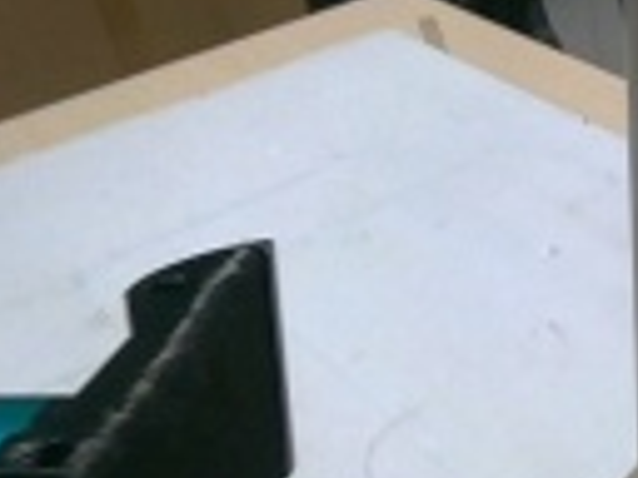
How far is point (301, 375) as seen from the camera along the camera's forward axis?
434mm

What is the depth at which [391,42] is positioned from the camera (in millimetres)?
695

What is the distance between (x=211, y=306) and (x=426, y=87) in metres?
0.55

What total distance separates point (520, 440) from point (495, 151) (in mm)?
213

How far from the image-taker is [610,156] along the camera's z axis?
1.735 feet

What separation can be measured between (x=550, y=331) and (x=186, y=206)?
21.2 centimetres

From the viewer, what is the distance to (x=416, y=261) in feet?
1.59

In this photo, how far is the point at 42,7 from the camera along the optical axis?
2.06 m

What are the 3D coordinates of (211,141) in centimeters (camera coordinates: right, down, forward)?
(-5.5, -5.3, 61.7)

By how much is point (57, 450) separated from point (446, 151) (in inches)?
19.79

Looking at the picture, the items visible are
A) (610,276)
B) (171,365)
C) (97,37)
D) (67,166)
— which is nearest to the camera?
(171,365)

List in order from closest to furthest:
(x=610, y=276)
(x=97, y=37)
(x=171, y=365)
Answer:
1. (x=171, y=365)
2. (x=610, y=276)
3. (x=97, y=37)

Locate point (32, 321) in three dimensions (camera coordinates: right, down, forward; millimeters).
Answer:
(-119, 36, 501)

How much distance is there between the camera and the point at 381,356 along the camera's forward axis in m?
0.43

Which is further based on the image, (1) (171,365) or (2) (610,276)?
(2) (610,276)

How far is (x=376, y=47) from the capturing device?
0.69 m

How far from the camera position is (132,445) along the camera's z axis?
0.08m

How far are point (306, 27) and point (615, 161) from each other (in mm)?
312

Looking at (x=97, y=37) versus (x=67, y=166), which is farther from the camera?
(x=97, y=37)

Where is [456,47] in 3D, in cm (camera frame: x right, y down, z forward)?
(9.0, -12.4, 70.3)

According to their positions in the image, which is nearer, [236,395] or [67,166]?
[236,395]

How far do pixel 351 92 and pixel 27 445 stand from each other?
58.2 cm

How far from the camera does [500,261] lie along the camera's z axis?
47.3 centimetres
